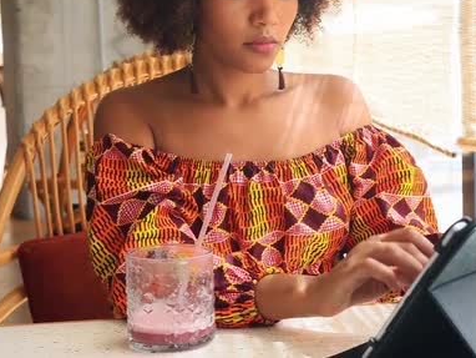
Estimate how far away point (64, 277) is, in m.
1.29
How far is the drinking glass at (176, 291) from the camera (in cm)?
68.4
